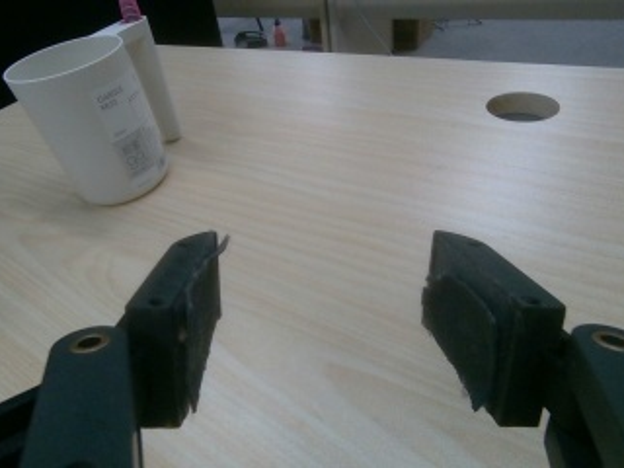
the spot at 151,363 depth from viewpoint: 7.0 cm
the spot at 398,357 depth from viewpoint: 18.7 cm
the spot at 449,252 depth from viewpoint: 9.4 cm
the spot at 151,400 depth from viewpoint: 7.2 cm
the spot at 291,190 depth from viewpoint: 28.9 cm
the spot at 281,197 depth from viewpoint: 28.4 cm
